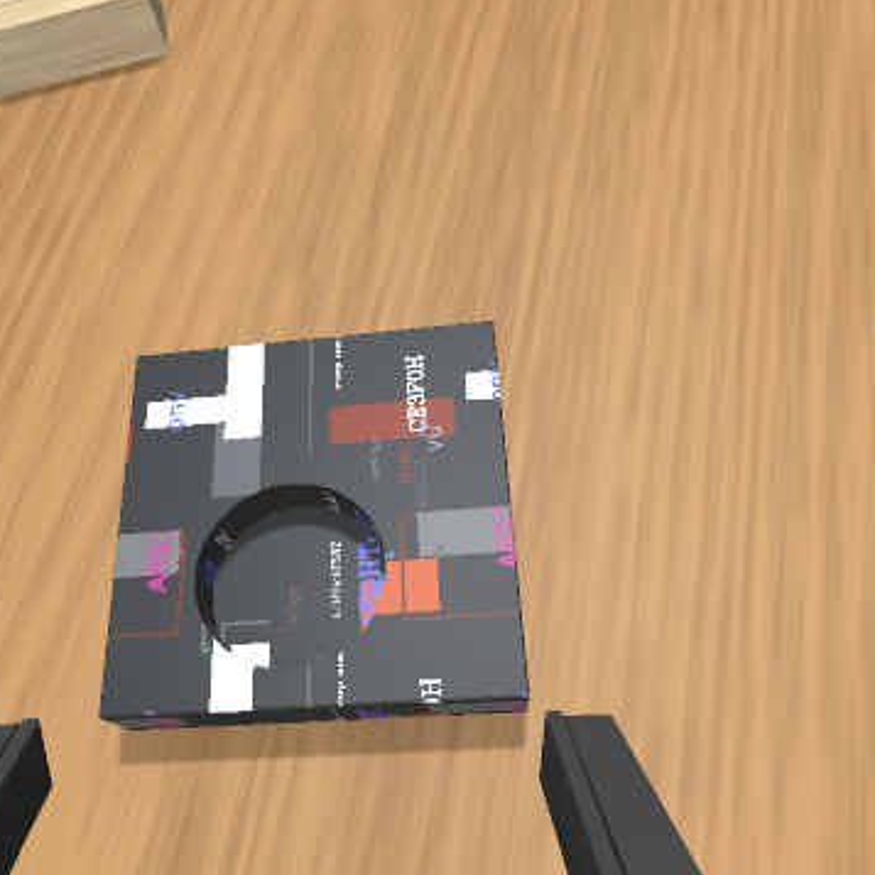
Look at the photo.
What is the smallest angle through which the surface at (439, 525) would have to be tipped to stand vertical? Around 90°
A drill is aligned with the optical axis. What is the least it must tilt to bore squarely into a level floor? Around 29°
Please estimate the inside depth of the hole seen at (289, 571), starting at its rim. Around 1.3 centimeters
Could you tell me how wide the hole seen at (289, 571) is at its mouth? Around 4.3 centimeters
